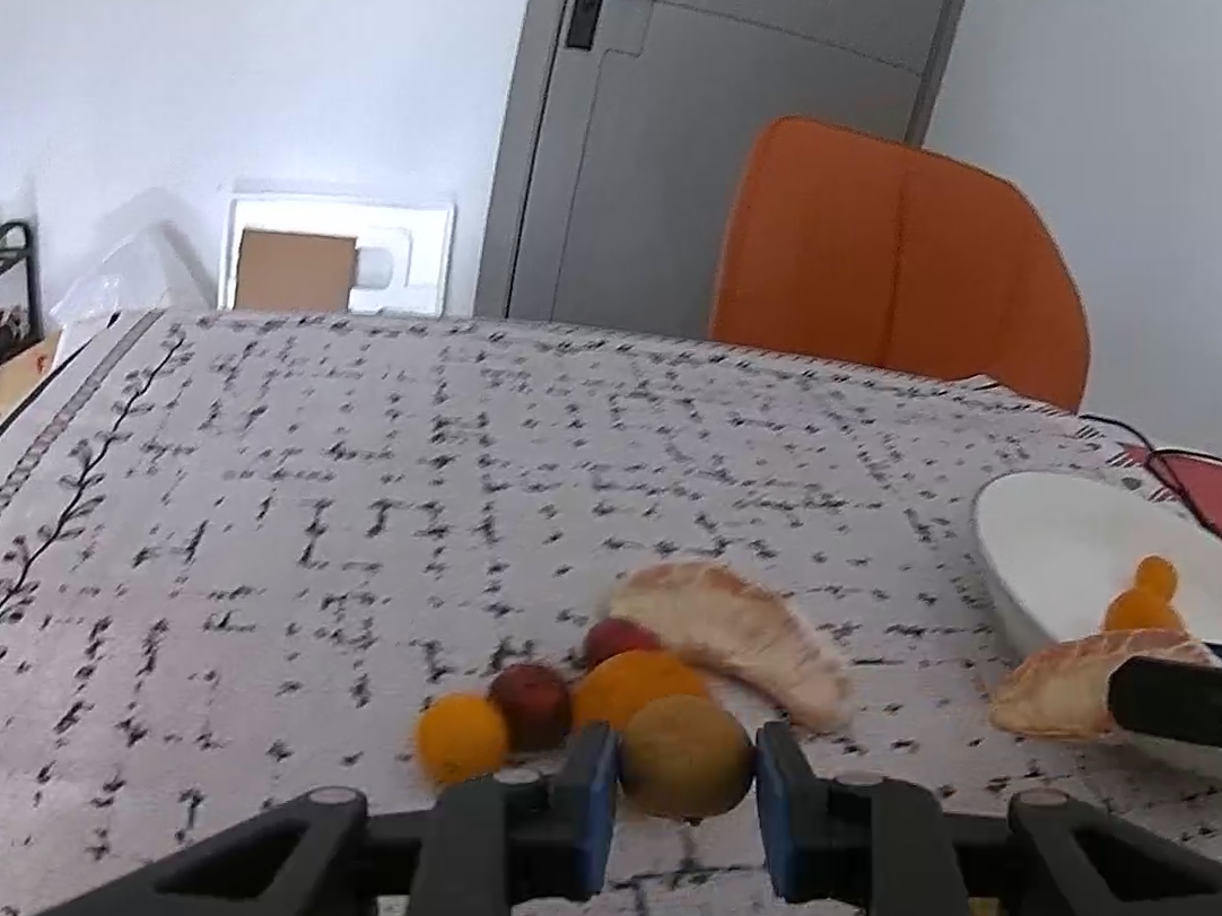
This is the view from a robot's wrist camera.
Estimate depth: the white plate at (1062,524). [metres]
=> 0.388m
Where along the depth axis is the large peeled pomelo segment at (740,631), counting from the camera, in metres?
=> 0.278m
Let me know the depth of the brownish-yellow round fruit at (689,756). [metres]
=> 0.139m
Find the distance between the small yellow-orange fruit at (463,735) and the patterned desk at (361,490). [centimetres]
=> 14.6cm
